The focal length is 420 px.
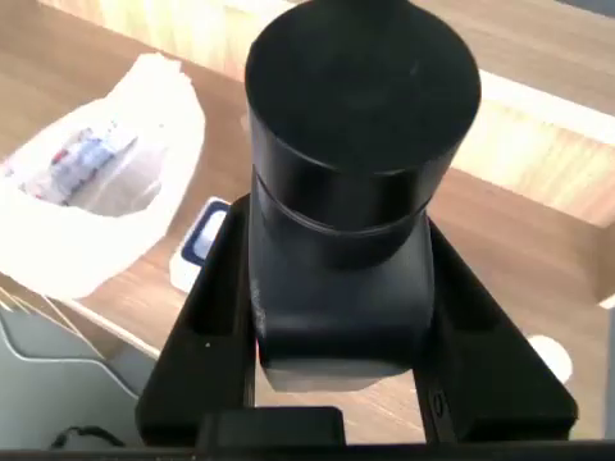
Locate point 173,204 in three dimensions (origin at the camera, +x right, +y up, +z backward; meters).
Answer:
(-0.187, 0.037, -0.569)

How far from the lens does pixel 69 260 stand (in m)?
0.477

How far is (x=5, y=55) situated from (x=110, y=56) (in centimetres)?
16.5

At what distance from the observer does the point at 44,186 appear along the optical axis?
0.547 metres

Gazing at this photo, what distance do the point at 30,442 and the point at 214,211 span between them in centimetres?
81.3

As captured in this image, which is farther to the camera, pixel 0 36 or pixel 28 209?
pixel 0 36

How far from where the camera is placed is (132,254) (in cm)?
53.5

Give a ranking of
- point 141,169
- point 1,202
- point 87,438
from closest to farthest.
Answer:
point 1,202 < point 141,169 < point 87,438

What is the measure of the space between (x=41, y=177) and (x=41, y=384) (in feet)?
2.225

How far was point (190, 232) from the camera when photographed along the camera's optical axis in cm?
55.3

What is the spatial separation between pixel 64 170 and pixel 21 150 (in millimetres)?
58

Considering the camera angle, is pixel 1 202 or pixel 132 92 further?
pixel 132 92

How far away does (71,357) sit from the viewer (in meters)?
1.014

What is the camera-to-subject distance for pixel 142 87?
2.001ft

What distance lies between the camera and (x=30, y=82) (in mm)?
634

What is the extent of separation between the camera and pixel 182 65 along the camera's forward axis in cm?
71.7

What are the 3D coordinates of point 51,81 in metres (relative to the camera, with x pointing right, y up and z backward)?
(-0.413, 0.242, -0.644)

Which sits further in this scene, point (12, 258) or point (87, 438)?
point (87, 438)

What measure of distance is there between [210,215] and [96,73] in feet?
1.118

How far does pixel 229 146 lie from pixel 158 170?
121mm

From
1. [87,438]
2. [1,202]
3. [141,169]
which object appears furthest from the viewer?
[87,438]

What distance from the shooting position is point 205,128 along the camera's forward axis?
2.162 feet

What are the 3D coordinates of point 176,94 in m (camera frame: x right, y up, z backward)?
(-0.203, 0.211, -0.628)
